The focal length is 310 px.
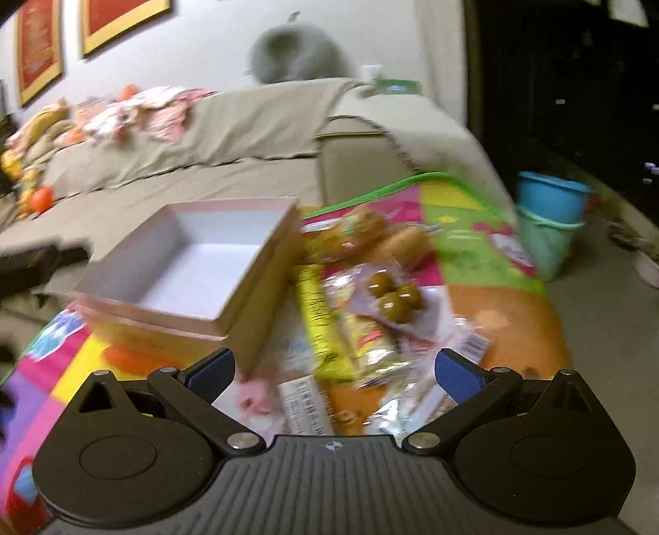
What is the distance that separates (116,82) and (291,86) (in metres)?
1.05

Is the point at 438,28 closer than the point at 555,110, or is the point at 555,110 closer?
the point at 438,28

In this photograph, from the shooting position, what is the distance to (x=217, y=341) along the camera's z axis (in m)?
0.20

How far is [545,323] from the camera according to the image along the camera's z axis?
10.55 inches

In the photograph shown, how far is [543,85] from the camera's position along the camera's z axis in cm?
205.0

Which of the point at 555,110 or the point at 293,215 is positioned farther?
the point at 555,110

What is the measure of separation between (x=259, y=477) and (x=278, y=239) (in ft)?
0.84

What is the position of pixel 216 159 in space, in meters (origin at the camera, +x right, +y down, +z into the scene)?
(-0.452, -0.456, 1.054)

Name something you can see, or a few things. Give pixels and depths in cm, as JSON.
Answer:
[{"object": "blue bucket", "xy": [552, 197], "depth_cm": 85.7}, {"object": "colourful mat", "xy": [473, 230], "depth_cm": 40.5}, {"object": "white-labelled sachet", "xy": [304, 407], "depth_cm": 20.5}, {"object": "box", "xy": [197, 263], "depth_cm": 36.2}, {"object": "packets", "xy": [363, 309], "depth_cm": 25.0}]

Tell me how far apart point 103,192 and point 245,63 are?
82.6cm

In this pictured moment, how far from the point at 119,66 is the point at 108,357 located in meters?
1.63

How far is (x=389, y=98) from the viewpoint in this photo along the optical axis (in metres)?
0.75

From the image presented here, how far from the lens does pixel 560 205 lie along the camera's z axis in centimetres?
85.9

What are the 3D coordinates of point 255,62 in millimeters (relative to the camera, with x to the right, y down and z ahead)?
(-306, -837, 949)

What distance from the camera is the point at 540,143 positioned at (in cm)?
243.8

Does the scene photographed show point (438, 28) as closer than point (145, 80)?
Yes

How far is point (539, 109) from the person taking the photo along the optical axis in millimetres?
2285

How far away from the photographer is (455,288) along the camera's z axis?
1.014 ft
